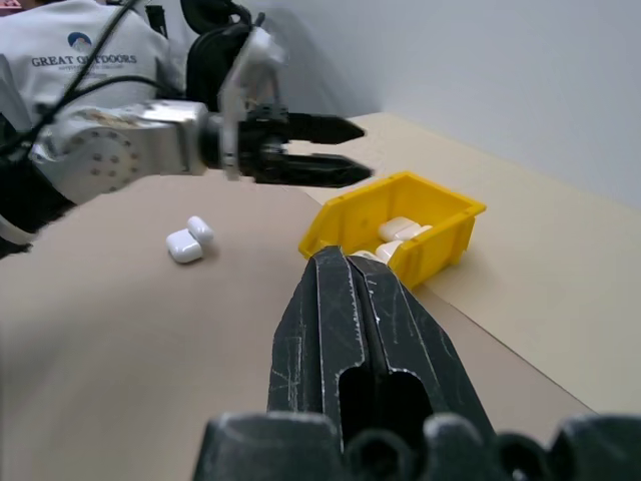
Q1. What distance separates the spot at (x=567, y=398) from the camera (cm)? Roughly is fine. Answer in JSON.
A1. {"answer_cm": 33}

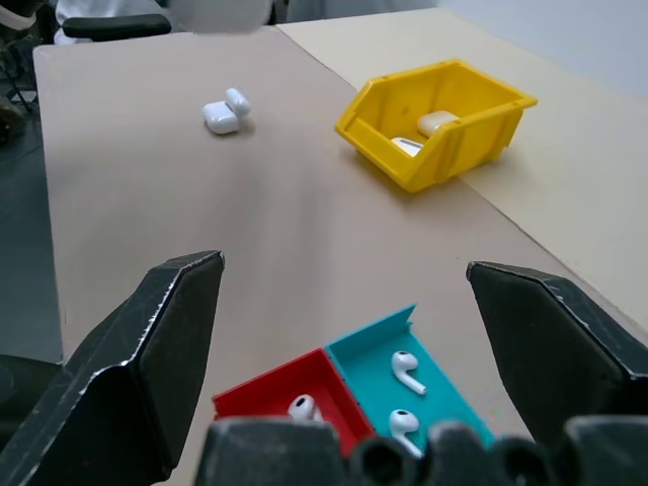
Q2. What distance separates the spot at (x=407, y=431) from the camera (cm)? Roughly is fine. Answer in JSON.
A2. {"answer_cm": 23}

